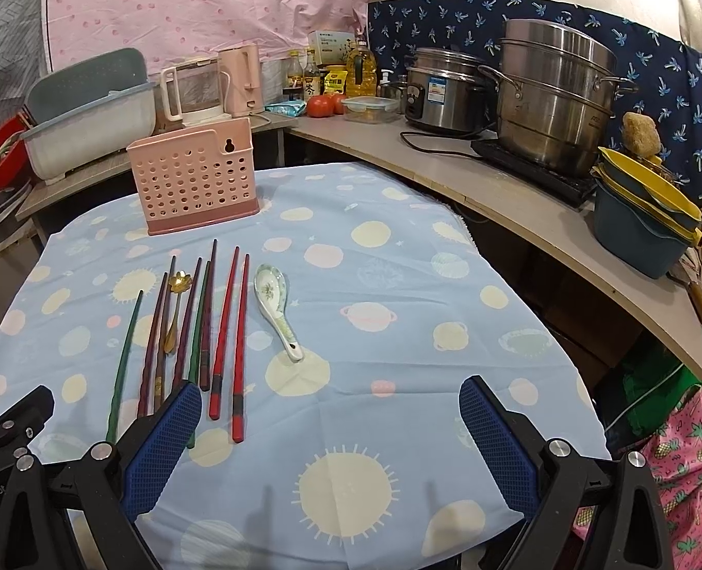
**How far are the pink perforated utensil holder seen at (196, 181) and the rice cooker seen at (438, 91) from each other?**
Approximately 685 mm

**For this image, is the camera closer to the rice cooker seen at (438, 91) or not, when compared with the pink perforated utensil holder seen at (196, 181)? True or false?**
False

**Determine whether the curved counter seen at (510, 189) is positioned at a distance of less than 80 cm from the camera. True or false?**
True

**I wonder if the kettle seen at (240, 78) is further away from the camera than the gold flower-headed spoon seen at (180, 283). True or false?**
True

